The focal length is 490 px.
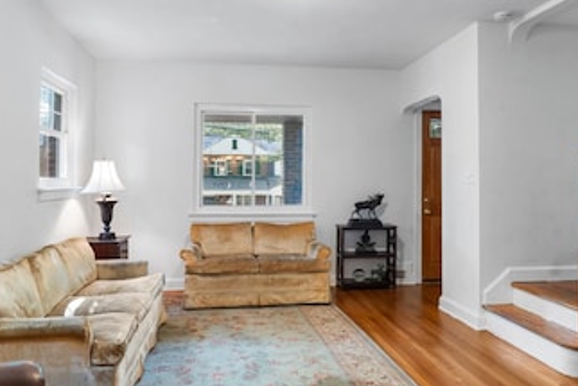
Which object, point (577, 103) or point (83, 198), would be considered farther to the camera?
point (83, 198)

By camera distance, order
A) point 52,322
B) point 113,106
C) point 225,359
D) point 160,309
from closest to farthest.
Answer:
1. point 52,322
2. point 225,359
3. point 160,309
4. point 113,106

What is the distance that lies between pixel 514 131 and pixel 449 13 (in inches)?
46.1

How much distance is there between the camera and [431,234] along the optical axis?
615 centimetres

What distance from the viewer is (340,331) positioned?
4097 millimetres

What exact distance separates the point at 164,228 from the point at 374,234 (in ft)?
8.27

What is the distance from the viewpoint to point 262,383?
3.01 m

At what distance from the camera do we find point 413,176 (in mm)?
6141

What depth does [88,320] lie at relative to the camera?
2.64 m

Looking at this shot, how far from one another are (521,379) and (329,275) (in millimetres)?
2735

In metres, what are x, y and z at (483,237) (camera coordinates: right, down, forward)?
(1.69, 0.39, 4.22)

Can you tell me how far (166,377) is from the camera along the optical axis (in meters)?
3.11

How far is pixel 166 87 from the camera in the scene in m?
5.77

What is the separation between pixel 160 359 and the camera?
3.43 metres

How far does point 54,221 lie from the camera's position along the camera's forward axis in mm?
4355

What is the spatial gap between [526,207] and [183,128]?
3762mm

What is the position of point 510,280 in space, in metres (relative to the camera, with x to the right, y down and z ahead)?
(1.94, 0.77, 4.25)

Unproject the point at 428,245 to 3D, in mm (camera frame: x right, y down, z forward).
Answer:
(1751, 655, 6138)

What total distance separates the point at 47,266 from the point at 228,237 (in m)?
2.30

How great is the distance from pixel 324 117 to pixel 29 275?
12.7ft

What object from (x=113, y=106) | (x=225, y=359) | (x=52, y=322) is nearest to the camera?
(x=52, y=322)

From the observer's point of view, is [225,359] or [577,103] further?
[577,103]

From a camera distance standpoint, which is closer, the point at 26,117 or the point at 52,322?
the point at 52,322
